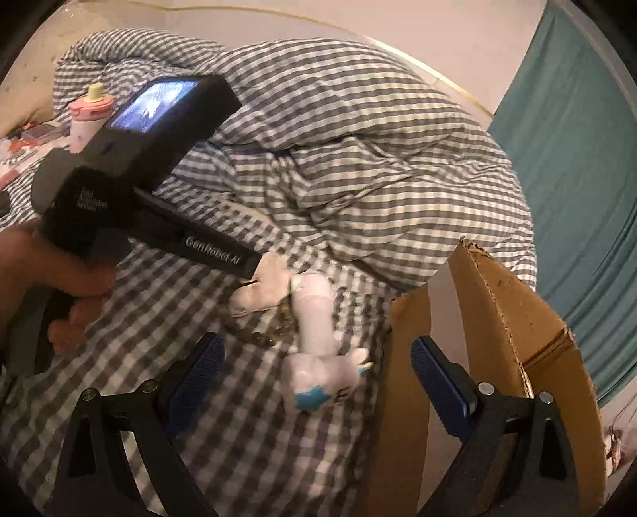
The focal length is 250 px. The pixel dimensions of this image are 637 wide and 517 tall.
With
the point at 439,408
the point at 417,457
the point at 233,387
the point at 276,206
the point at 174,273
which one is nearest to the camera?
the point at 439,408

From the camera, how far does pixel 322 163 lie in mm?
310

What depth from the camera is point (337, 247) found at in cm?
34.2

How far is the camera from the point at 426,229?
0.956 feet

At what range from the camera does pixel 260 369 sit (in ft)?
0.623

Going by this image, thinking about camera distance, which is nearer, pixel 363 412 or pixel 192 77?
pixel 192 77

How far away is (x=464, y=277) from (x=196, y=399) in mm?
178

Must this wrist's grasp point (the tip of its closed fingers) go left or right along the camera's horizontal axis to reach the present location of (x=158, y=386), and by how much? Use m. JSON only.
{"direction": "left", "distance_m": 0.056}

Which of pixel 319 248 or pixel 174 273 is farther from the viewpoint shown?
pixel 319 248

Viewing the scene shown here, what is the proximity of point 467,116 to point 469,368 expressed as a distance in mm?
397

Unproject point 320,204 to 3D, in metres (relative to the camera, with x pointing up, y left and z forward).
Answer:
(0.085, -0.003, 0.330)

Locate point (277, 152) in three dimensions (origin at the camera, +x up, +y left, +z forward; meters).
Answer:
(0.172, 0.061, 0.340)

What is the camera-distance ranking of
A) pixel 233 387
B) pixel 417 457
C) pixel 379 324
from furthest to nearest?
pixel 379 324, pixel 233 387, pixel 417 457

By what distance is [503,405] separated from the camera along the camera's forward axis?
0.054 m

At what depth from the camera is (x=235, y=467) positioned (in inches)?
4.69

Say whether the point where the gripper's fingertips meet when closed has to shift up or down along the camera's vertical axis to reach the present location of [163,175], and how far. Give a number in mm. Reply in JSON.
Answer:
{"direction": "up", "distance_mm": 80}

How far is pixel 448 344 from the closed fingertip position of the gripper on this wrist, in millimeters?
84

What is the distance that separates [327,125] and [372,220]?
0.139m

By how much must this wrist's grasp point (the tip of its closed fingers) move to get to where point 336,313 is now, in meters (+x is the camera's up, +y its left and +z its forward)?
(-0.016, -0.020, 0.147)

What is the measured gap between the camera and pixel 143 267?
8.08 inches

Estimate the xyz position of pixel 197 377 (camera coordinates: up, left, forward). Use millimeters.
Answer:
(-43, 46, 80)

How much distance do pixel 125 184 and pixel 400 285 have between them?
32.7 cm

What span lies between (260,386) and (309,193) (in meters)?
0.252

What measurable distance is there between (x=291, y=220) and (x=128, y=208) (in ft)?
0.922

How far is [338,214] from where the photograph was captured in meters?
0.328

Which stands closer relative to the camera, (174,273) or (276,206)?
(174,273)

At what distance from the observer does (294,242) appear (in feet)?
1.126
